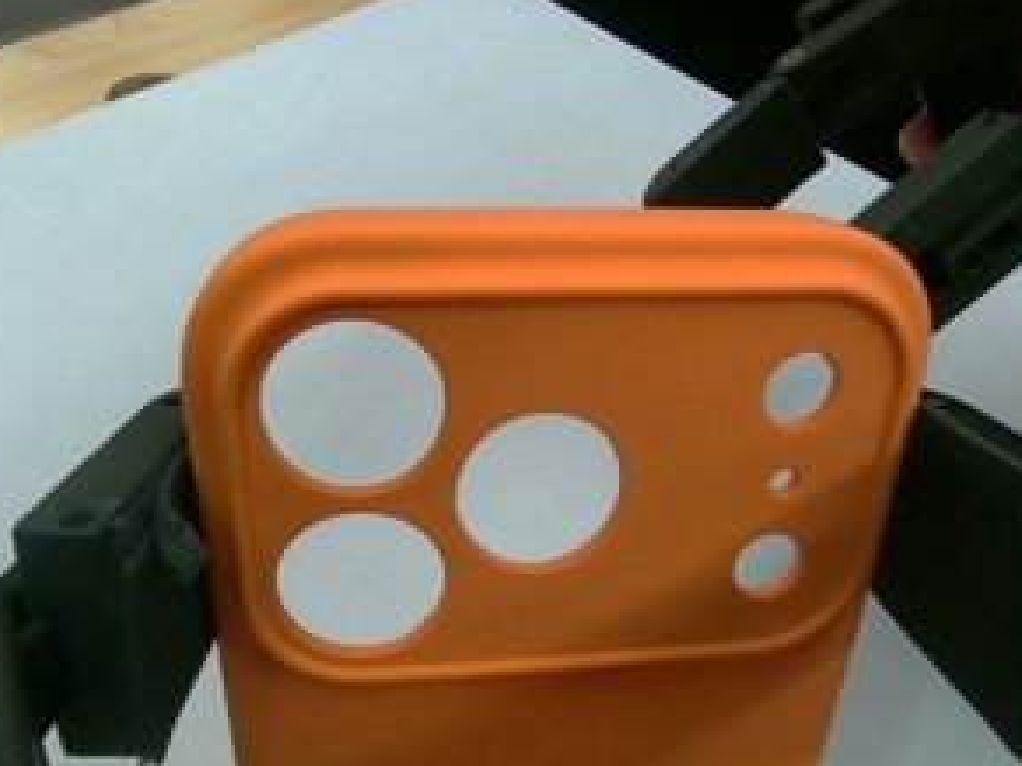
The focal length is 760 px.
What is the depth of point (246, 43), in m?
0.446
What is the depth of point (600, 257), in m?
0.064
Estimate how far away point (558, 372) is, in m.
0.067
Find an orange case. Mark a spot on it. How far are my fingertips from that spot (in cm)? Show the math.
Where the fingertips would meet: at (529, 459), depth ~ 11.4 cm
Orange case: at (607, 690), depth ~ 8.6 cm
Forward = object depth - fingertip depth = 8.6 - 11.4 = -2.8 cm
Right of the fingertips ~ 0.7 cm
Down from the fingertips ~ 2.5 cm
Total distance = sqrt(forward**2 + right**2 + down**2) = sqrt((-2.8)**2 + 0.7**2 + 2.5**2) = 3.8 cm
